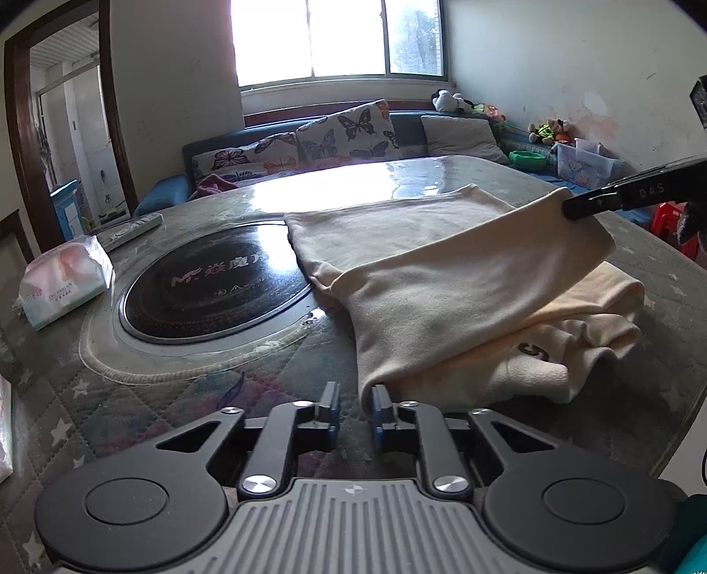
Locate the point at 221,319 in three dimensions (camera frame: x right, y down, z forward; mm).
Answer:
(-110, 6, 255)

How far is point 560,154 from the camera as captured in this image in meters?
1.65

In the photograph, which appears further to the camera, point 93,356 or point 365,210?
point 365,210

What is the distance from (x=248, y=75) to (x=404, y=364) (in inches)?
112.98

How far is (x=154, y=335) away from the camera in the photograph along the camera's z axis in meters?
0.24

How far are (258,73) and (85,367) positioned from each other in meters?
2.80

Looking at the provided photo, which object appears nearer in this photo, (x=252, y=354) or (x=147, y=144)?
(x=252, y=354)

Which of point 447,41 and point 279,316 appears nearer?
point 279,316

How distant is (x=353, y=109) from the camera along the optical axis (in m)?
1.71

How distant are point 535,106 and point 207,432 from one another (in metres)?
2.83

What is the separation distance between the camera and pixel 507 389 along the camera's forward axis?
159 mm

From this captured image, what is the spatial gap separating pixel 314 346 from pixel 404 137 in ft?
7.05

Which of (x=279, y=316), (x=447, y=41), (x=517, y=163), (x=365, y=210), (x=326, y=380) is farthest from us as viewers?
(x=447, y=41)

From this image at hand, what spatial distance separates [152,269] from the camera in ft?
1.13

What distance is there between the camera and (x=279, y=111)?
1975mm

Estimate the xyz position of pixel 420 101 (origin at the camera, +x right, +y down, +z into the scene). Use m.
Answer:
(0.566, -1.826, 2.392)

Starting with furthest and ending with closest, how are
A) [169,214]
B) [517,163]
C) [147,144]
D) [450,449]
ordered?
[517,163]
[147,144]
[169,214]
[450,449]

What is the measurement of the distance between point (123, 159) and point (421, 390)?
217.3 cm

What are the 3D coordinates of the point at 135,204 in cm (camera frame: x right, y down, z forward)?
(-137.8, -67.5, 165.2)

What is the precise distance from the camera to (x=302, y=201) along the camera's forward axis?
472mm

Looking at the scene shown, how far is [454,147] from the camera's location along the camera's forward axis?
198.6 cm

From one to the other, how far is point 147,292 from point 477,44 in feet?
10.65

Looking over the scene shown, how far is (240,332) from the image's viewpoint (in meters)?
0.24
